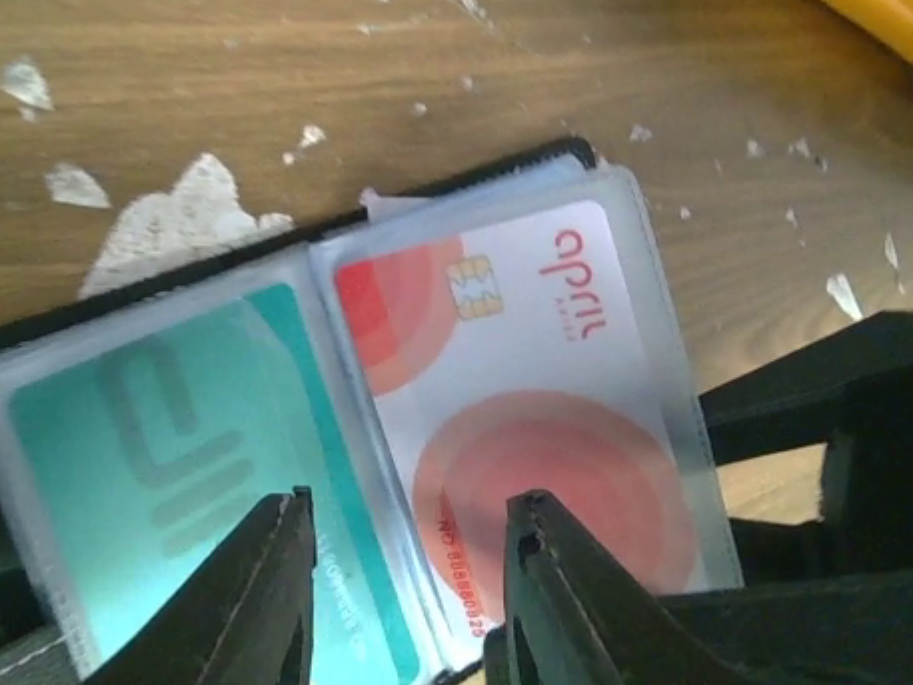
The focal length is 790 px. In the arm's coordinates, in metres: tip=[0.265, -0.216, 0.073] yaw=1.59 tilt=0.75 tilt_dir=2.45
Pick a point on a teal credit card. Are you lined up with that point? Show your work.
Teal credit card: pixel (158, 438)
Going straight down, the gripper lands at: (259, 482)
Error right in the picture: about -0.019 m
Error up in the picture: about 0.008 m
Picture right, in the arm's axes = (cos(yaw), sin(yaw)) = (cos(1.59), sin(1.59)) = (-0.019, 1.000)
Picture up, in the arm's axes = (-sin(yaw), cos(yaw)) = (-1.000, -0.019)
Move = error right * picture right + error up * picture up = -0.019 * (-0.019, 1.000) + 0.008 * (-1.000, -0.019) = (-0.008, -0.019) m
Target = tip + move = (0.265, -0.216) + (-0.008, -0.019) = (0.257, -0.235) m
Length of the move = sqrt((-0.008)^2 + (-0.019)^2) = 0.021 m
Lined up (within 0.02 m)? 0.021 >= 0.02, so no
